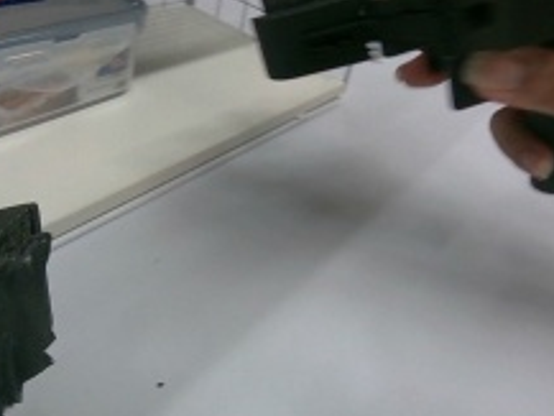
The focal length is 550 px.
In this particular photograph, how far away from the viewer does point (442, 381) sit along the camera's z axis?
22.3 centimetres

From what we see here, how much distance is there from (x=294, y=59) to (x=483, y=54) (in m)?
0.066

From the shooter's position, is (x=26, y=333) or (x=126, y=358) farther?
(x=126, y=358)

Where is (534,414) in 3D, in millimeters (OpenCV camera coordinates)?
(102, 82, 221)

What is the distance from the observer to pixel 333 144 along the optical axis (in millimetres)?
356

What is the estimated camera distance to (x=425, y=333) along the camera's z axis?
0.242m

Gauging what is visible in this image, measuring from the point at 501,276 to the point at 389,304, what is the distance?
7.4 cm

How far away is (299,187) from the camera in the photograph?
309mm

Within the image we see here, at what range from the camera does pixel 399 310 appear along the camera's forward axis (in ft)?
0.820

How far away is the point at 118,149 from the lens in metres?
0.272

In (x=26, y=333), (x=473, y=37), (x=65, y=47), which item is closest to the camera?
(x=26, y=333)

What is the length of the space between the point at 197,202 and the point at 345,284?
8.4 cm

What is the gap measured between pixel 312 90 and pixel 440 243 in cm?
13.9

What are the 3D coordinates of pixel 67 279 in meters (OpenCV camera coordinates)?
(-0.084, 0.029, 0.219)

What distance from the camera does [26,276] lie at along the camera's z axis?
0.082m

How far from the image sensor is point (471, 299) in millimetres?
267

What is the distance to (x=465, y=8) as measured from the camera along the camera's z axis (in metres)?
0.170

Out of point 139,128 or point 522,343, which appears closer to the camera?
point 522,343

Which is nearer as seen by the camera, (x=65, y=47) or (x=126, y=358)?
(x=126, y=358)

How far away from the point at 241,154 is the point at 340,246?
3.34 inches

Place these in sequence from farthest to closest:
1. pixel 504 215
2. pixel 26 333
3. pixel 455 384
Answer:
pixel 504 215
pixel 455 384
pixel 26 333

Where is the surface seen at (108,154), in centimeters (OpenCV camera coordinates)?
(-8.2, -2.6, 26.6)
